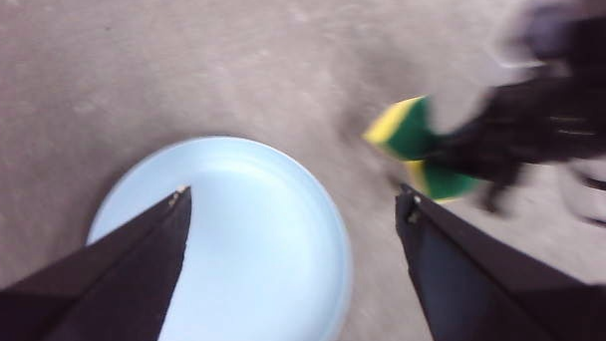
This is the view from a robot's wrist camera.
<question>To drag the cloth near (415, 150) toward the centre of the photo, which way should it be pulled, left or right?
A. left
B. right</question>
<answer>A</answer>
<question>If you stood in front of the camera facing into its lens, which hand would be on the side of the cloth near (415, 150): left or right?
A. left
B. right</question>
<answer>A</answer>
